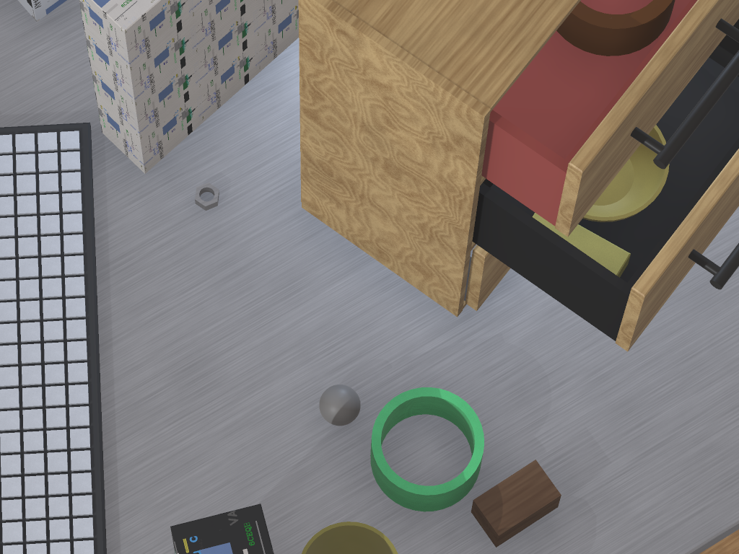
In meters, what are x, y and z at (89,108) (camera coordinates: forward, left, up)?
(2.465, 0.241, 0.145)

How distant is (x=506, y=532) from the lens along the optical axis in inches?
90.84

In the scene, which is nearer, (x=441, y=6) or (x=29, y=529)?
(x=441, y=6)

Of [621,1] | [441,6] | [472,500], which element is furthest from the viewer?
[472,500]

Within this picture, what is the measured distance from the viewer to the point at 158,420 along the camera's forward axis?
2.37 m

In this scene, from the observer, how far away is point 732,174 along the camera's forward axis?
7.091ft

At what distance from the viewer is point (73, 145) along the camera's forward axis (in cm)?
243.4

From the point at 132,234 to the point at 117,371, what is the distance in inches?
4.81

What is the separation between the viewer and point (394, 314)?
2404 mm

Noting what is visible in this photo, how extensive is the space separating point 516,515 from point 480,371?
0.462 feet

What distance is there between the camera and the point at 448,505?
234.0 centimetres

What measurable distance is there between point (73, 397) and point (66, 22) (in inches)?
13.79

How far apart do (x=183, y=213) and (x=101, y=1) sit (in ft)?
0.96

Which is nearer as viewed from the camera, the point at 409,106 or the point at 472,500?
the point at 409,106

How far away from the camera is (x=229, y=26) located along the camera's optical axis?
2.34 meters

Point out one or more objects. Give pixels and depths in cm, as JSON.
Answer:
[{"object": "ball", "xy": [339, 405], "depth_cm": 233.9}, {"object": "block", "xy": [515, 503], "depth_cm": 231.0}]

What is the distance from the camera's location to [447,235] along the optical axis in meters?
2.26

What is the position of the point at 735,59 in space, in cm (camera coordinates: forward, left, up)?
(210.9, -27.0, 16.0)
